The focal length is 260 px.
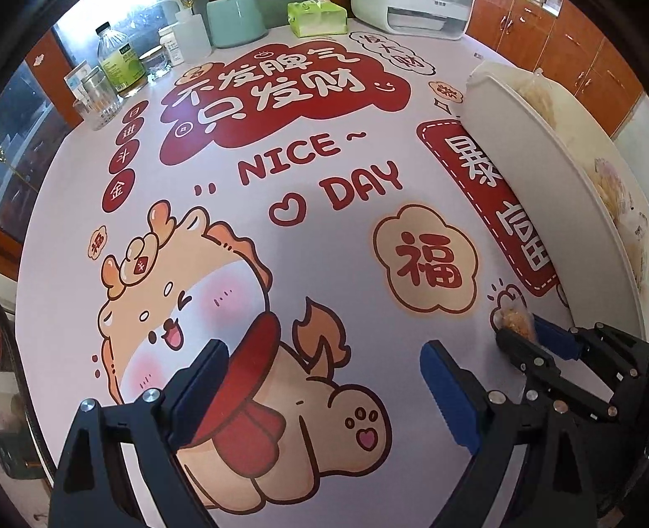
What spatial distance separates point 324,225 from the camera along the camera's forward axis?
0.19 m

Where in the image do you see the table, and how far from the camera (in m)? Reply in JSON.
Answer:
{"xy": [364, 250], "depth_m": 0.179}

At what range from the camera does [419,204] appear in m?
0.19

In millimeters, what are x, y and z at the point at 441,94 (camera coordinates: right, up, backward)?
(156, 228, -260)

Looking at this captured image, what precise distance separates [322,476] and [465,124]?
0.35m

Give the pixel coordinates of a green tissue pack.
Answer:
[318, 16]

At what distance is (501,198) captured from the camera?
197 millimetres

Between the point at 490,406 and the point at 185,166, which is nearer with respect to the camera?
the point at 490,406

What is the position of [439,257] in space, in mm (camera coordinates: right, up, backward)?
(86, 5, -176)

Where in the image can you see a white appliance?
[414,12]

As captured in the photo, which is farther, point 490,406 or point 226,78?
point 226,78

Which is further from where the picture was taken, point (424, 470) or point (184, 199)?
point (184, 199)

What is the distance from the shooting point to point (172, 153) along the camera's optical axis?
0.23 metres

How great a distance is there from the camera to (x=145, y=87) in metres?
0.32

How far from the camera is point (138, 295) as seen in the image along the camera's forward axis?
17.0 centimetres

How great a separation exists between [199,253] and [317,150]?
135 millimetres

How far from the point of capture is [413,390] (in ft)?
0.47

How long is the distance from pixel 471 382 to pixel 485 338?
10.1cm

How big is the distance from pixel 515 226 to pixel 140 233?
0.35m

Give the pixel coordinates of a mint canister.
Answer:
[236,16]

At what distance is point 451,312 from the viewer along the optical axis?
6.35 inches
